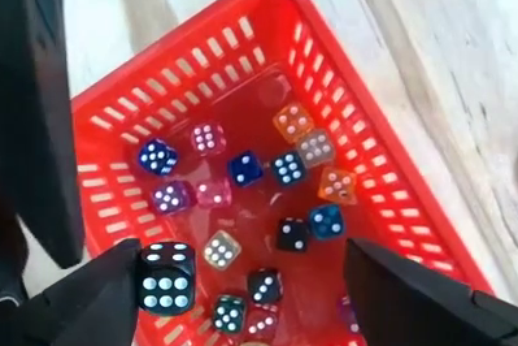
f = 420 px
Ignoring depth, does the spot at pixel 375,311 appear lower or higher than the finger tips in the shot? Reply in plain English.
In the shot, the spot at pixel 375,311 appears lower than the finger tips.
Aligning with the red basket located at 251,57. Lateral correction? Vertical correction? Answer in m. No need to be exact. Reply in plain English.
In its own frame, the gripper should go toward the red basket by 0.01 meters right and 0.04 meters up.
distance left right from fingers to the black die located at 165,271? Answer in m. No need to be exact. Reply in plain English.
The off-center distance of the black die located at 165,271 from the gripper centerline is 0.02 meters left.
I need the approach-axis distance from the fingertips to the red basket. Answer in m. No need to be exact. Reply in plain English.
Depth-wise, along the approach, the red basket lies in front of the fingers by 0.10 meters.
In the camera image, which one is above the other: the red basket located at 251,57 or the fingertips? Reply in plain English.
The red basket located at 251,57 appears above the fingertips in the camera image.
